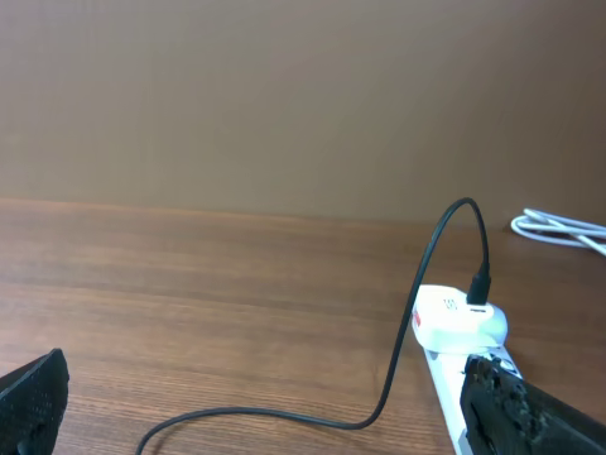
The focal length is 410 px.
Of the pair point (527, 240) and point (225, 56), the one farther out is point (527, 240).
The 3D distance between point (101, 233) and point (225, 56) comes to thirty centimetres.
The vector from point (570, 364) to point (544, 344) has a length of three centimetres.
